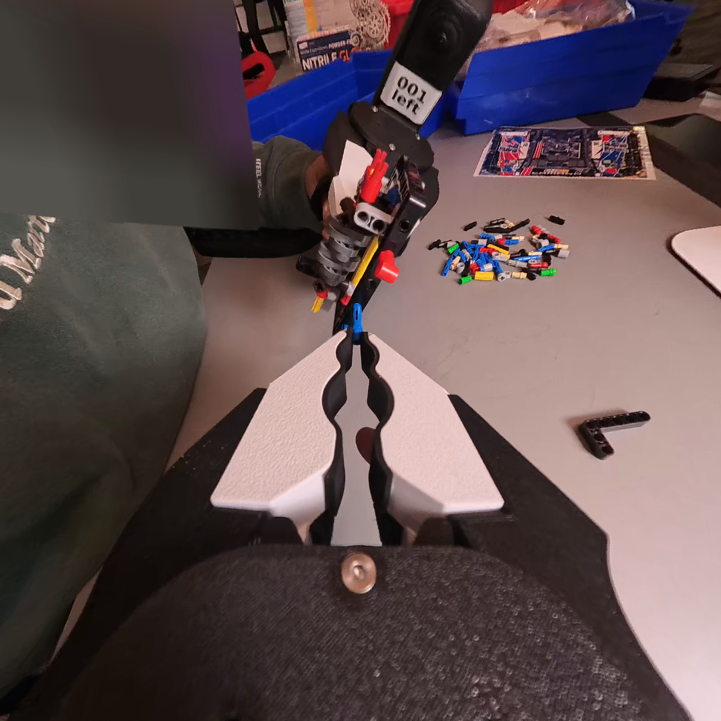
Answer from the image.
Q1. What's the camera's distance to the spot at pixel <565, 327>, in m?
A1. Approximately 0.245 m.

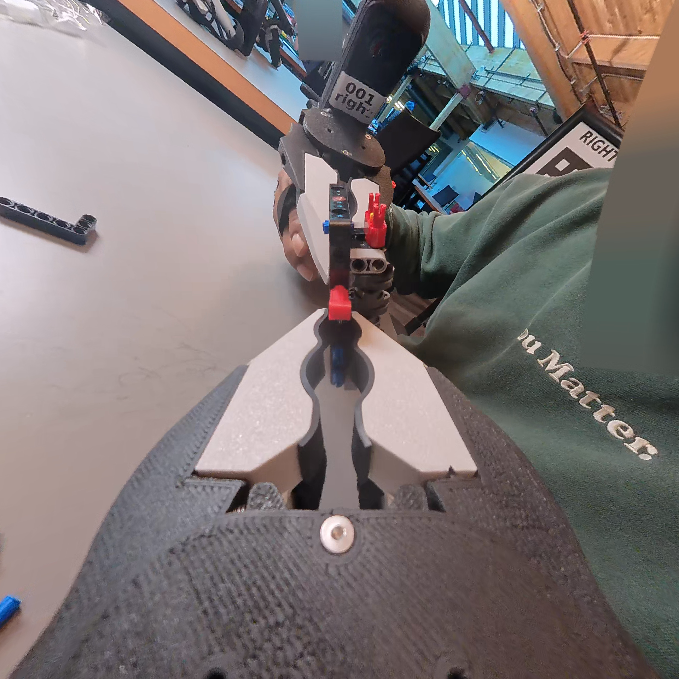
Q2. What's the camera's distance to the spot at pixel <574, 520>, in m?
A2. Approximately 0.182 m.

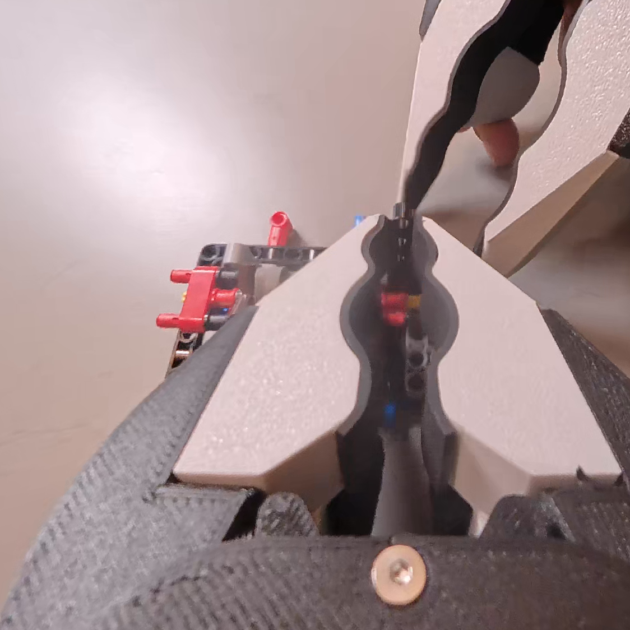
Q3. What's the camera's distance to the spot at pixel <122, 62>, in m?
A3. Approximately 0.254 m.

